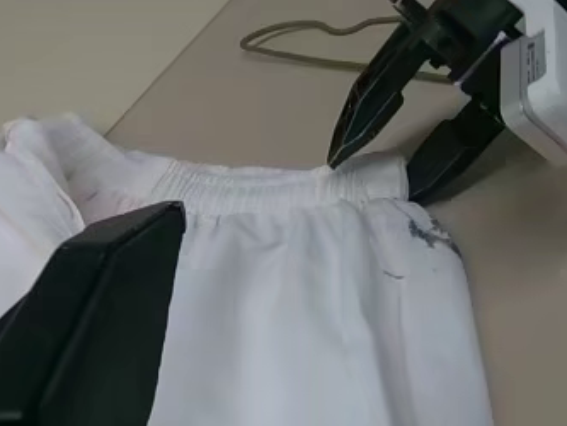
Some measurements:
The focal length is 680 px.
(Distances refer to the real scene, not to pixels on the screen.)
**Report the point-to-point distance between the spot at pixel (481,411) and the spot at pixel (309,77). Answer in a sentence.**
I'd say 250 mm.

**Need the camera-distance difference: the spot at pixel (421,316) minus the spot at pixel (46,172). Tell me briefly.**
-67 mm, approximately.

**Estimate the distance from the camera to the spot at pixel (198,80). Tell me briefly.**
Close to 445 mm.

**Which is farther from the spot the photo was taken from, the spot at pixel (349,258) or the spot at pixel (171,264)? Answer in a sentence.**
I'd go with the spot at pixel (349,258).

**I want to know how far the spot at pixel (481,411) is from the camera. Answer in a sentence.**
Its depth is about 229 mm.

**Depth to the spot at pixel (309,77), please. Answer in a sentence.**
It's roughly 419 mm from the lens.

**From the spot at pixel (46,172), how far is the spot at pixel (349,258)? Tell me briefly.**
Approximately 151 mm.

